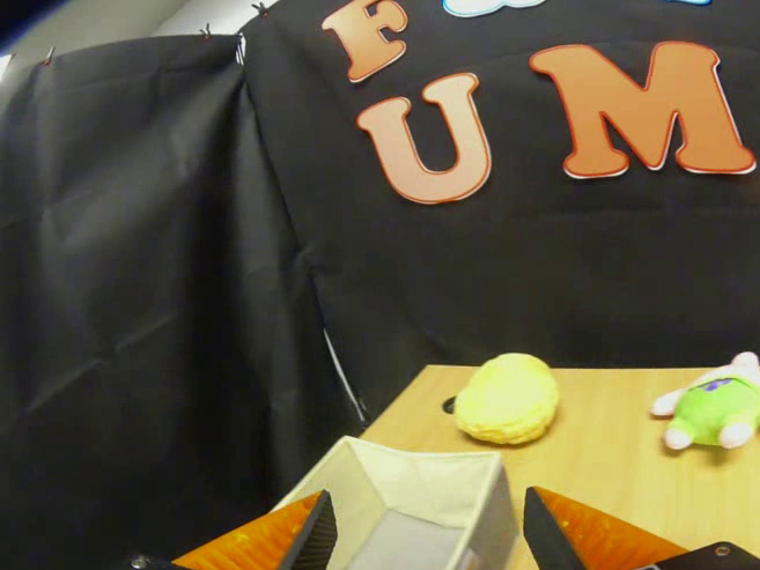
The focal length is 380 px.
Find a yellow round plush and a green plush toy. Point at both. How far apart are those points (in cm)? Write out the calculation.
Yellow round plush: pixel (506, 402), depth ≈ 50.6 cm
Green plush toy: pixel (717, 408), depth ≈ 34.6 cm
Offset in the image plane ≈ 23.7 cm
Depth offset = 50.6 − 34.6 = 16.0 cm
Total distance = √(offset in the image plane² + depth offset²) = √(23.7² + 16.0²) = 28.6 cm
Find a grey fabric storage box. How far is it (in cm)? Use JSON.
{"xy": [423, 506], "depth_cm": 40.5}
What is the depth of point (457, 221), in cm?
76.9
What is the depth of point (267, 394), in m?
0.906
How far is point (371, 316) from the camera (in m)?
1.002
